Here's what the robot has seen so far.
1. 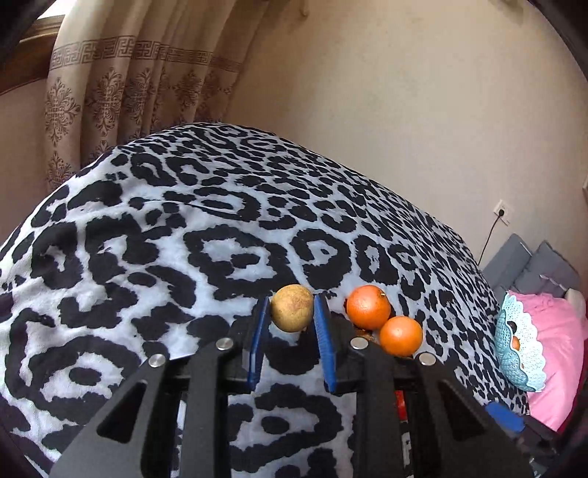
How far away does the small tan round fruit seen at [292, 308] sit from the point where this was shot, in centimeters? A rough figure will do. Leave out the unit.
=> 12
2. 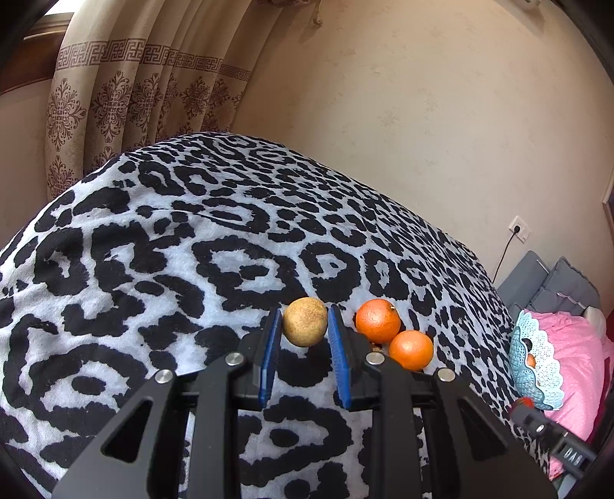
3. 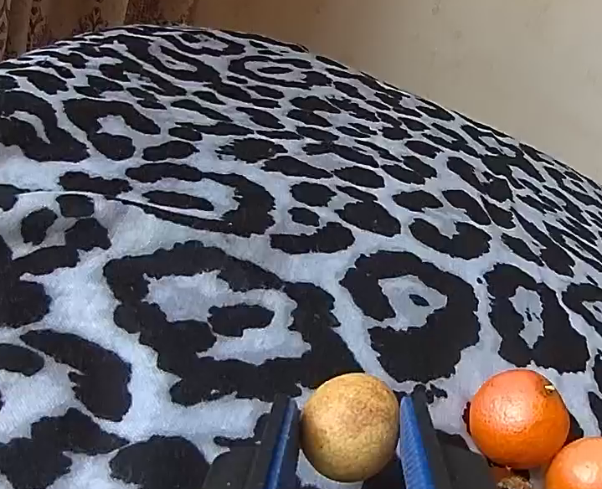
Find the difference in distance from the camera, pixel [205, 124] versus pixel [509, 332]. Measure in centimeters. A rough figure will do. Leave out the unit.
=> 6
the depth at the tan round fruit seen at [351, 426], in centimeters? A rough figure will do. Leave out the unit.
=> 12
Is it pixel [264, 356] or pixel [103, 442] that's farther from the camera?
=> pixel [264, 356]
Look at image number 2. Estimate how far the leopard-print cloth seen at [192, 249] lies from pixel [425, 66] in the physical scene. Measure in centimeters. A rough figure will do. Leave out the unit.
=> 110
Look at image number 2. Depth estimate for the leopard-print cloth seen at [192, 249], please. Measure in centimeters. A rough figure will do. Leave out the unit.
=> 18
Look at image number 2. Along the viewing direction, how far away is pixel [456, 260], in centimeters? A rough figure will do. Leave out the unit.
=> 44
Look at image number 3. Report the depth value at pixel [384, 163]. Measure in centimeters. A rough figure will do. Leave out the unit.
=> 34
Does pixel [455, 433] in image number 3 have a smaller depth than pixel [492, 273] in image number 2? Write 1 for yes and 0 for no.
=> 1
